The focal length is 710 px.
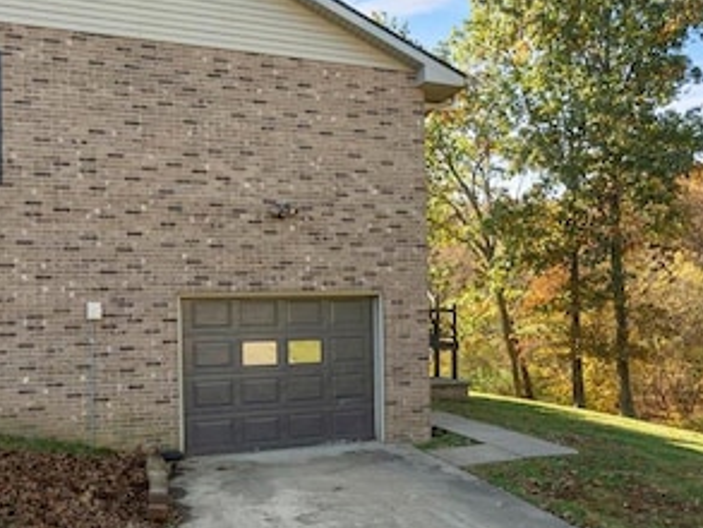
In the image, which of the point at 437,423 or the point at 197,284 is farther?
the point at 437,423

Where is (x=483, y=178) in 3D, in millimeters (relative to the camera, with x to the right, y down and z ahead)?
(4352, -2718, 22835)

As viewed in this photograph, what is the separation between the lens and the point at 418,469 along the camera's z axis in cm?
855

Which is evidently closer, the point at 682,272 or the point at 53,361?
the point at 53,361

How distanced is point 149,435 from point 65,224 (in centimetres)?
285

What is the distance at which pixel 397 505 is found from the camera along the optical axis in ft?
23.1

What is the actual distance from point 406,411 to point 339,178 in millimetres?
3495

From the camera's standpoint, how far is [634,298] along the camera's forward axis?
19952mm

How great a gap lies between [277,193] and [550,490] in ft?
17.4

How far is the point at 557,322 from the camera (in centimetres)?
2056

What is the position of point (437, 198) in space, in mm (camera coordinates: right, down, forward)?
(2948, -2143, 23457)

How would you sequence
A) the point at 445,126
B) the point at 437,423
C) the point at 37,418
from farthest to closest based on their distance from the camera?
the point at 445,126 → the point at 437,423 → the point at 37,418

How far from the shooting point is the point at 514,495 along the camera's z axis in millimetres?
7302

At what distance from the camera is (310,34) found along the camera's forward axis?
10312 mm

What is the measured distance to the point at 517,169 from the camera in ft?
61.7

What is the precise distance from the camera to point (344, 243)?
1018cm

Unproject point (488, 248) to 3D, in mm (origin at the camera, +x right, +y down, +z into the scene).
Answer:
(4454, -468, 22433)

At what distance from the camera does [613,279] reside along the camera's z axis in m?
18.4

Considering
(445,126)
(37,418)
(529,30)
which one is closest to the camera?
(37,418)

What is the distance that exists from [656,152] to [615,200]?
1843 mm

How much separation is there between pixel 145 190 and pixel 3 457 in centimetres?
359

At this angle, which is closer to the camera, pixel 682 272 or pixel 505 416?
pixel 505 416

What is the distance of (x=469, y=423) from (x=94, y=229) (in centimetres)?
669
